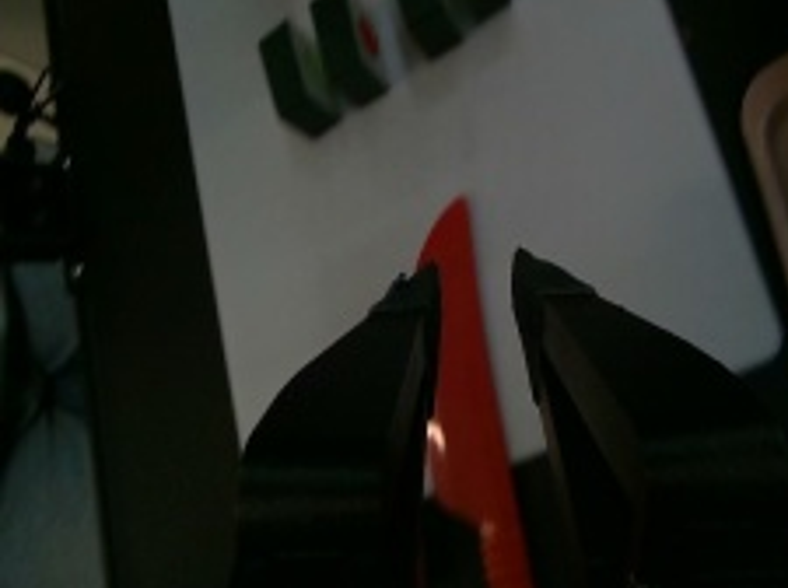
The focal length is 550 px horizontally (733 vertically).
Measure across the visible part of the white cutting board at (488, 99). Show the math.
Physical size ≈ 27.4 cm
Edges: (195, 148), (686, 66)
Size in the image = √((686 - 195)² + (148 - 66)²) = 498 px
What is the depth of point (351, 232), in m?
0.291
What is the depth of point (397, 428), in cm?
8.4
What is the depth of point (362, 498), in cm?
7.0
